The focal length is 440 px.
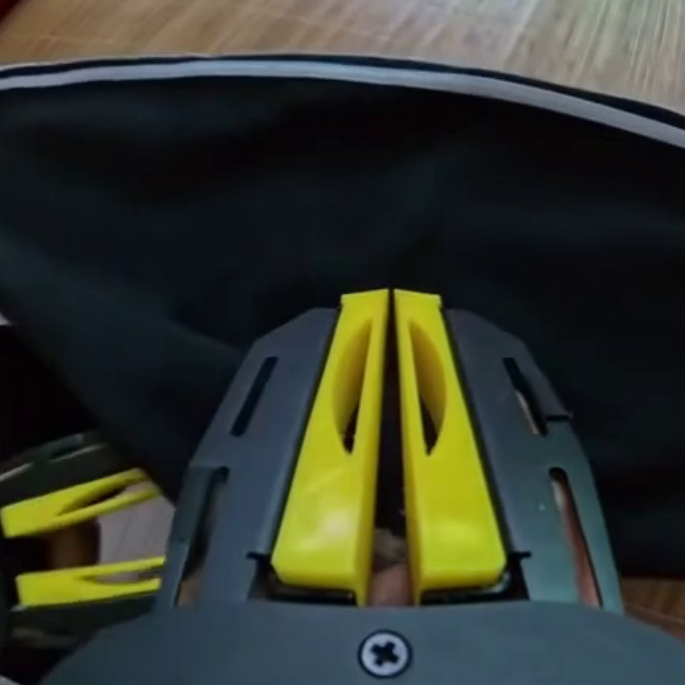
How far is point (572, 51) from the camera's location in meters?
0.330

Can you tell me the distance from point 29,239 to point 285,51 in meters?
0.305

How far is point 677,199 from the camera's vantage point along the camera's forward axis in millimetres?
244

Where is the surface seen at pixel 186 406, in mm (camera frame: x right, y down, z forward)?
(-102, 42, 281)

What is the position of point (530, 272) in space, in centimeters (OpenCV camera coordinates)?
(11.8, -4.4, 26.1)

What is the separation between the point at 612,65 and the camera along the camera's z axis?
321 mm

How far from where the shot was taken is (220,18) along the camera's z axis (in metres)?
0.413

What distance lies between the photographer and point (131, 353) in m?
0.297

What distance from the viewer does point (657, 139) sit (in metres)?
0.245

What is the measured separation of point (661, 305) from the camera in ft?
0.782

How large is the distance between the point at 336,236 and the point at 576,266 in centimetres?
16.0

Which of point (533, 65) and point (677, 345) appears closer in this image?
point (677, 345)

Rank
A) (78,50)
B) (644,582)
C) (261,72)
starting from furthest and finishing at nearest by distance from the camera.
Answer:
(78,50), (261,72), (644,582)

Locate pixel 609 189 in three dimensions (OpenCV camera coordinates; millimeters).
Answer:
(182, -104, 257)

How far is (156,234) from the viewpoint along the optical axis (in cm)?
32.5

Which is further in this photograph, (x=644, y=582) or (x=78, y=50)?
(x=78, y=50)

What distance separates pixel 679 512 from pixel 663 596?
0.245 ft

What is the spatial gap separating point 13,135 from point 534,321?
1.833 ft

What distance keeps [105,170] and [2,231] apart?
0.135m

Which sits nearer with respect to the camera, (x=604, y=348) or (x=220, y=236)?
(x=604, y=348)

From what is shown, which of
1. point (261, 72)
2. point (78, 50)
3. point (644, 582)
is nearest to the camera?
point (644, 582)

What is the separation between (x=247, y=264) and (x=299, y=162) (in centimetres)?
8.5

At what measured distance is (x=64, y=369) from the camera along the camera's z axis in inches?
11.47
